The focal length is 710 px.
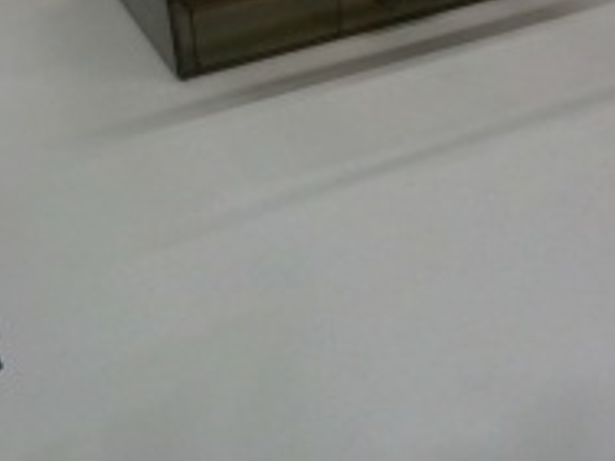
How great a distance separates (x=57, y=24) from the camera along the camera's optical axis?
1.207 ft

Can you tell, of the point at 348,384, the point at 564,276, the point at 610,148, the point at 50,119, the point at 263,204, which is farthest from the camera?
the point at 50,119

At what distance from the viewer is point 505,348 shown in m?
0.208

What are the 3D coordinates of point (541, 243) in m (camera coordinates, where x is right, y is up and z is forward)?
(0.077, -0.004, 0.239)

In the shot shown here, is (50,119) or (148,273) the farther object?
(50,119)

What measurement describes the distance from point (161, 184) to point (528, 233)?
13.2cm

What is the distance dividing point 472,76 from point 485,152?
0.057 metres

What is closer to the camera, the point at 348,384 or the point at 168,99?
the point at 348,384

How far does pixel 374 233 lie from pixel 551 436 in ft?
0.282

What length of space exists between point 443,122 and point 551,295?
96 mm

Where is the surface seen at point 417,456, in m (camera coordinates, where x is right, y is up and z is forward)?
(0.027, -0.056, 0.183)

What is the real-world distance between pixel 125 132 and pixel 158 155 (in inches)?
0.91

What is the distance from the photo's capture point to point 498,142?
0.282m

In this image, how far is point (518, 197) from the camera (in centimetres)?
25.6

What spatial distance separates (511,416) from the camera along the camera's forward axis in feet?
0.628

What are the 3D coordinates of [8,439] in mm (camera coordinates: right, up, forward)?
(-79, -55, 187)

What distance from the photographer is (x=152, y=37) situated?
13.49 inches

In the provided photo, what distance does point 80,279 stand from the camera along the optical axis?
229mm

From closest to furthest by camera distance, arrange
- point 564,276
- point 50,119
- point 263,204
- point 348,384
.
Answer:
point 348,384
point 564,276
point 263,204
point 50,119

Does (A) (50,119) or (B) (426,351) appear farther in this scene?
(A) (50,119)

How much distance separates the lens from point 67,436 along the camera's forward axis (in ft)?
0.616

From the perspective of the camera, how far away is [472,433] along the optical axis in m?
0.188

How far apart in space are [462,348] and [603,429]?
0.041 meters
